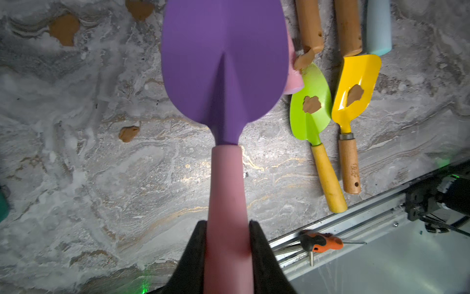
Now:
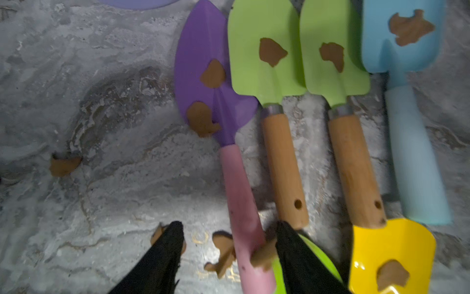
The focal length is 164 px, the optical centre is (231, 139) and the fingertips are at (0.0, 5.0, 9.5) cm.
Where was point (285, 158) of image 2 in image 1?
[313, 6]
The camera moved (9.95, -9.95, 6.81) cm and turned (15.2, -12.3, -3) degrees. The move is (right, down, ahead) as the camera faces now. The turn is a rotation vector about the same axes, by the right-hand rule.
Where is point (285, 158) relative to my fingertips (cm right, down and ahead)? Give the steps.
Match in image 1: (313, 6)
Lens distortion: small, but non-square pixels can throw off triangulation
Estimated depth ≈ 12.5 cm
Right of the camera = (x - centre x) × depth / focal length = (285 - 231) × 12.5 / 164 = 4.1 cm
Down from the camera = (y - centre y) × depth / focal length = (158 - 139) × 12.5 / 164 = 1.4 cm
From the fingertips = (right, down, depth) - fingertips = (4.1, 1.4, 12.5) - (0.0, 5.0, 9.5) = (4.1, -3.6, 3.0) cm
If I closed now, would that point be between the fingertips? no
